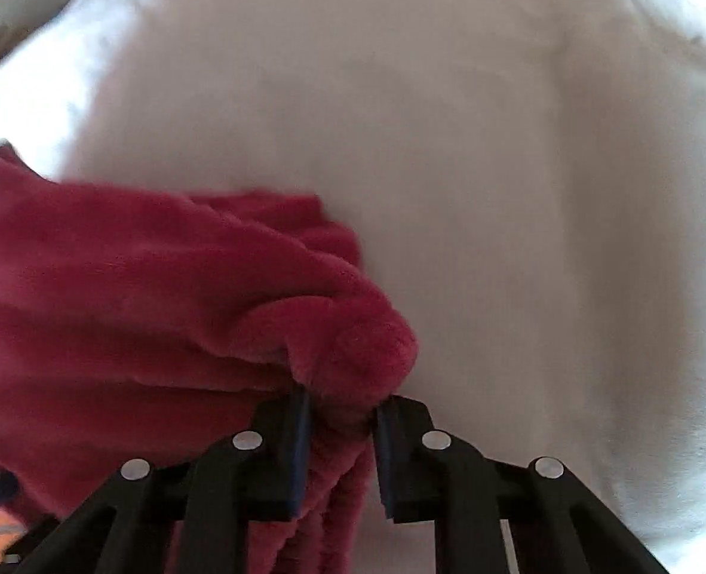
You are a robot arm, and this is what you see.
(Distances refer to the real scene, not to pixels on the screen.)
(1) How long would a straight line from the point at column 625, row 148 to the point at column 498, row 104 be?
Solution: ~92 millimetres.
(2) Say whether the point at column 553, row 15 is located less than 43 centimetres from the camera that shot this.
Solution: Yes.
